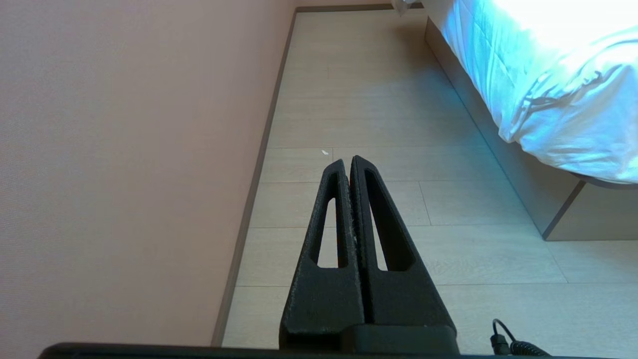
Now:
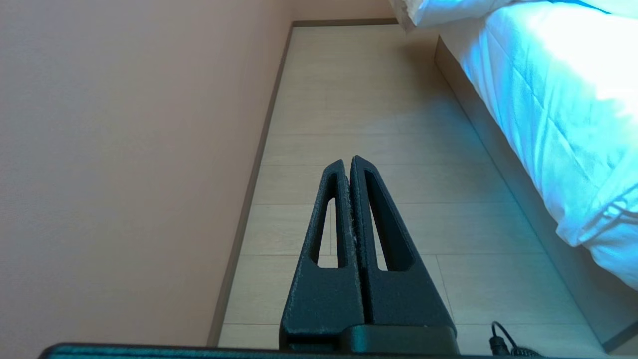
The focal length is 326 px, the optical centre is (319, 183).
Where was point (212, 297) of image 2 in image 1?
[241, 204]
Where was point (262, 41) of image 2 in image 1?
[273, 17]
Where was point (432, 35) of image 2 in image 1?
[422, 16]
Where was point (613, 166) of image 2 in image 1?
[526, 72]
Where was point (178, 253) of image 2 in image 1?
[220, 153]
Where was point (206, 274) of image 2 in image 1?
[237, 183]
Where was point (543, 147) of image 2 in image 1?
[491, 76]
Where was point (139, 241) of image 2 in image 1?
[200, 128]
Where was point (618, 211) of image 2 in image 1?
[529, 102]
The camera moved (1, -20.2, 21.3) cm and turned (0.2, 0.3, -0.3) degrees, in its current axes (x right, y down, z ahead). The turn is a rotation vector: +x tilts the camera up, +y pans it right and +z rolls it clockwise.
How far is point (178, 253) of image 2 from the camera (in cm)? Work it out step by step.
Match in image 1: (220, 153)
Lens distortion: small
With the camera's turn undone = (220, 153) rotated by (-0.2, -0.3, 0.3) degrees = (218, 154)
Shift in y = 154 − 253 = -99 px
Pixels from centre = 154 − 183 = -29 px
Depth = (focal length × move down − pixels from centre × move ahead) / shift = (326 × (-20.2) − (-29) × 21.3) / (-99) = (-6585.2 − (-617.7)) / (-99) = -5967.5 / (-99) = 60.3 cm
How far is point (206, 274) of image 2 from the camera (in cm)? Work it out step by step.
Match in image 1: (237, 183)
Lens distortion: small
With the camera's turn undone = (237, 183) rotated by (-0.2, -0.3, 0.3) degrees = (235, 184)
Shift in y = 184 − 274 = -90 px
Pixels from centre = 184 − 183 = 1 px
Depth = (focal length × move down − pixels from centre × move ahead) / shift = (326 × (-20.2) − 1 × 21.3) / (-90) = (-6585.2 − 21.3) / (-90) = -6606.5 / (-90) = 73.4 cm
